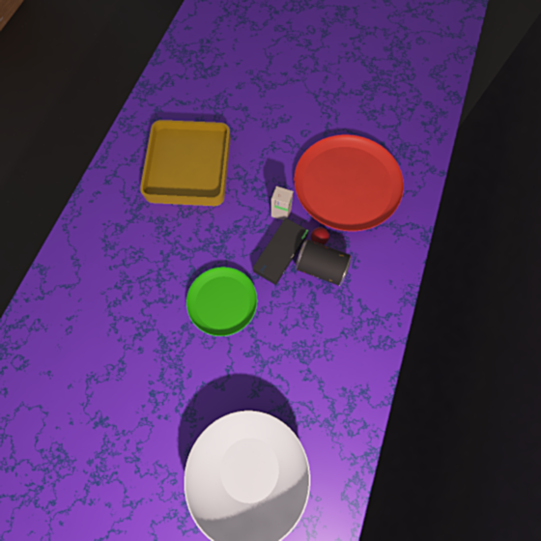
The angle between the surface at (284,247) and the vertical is 90°.
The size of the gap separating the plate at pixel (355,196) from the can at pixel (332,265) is 0.058 metres.
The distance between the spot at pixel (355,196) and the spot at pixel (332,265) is 0.225 metres.
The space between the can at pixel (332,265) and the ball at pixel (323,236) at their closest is 0.007 metres.
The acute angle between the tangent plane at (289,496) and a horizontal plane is 46°.
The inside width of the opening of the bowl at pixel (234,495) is 0.222 metres.
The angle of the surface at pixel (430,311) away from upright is 0°.
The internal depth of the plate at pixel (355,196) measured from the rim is 0.019 metres.
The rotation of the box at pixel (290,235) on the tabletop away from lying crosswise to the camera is 59°.
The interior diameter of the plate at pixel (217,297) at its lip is 0.154 metres.
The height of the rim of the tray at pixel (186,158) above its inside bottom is 0.025 metres.
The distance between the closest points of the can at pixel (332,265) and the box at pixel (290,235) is 0.007 metres.
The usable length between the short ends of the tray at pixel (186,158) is 0.210 metres.
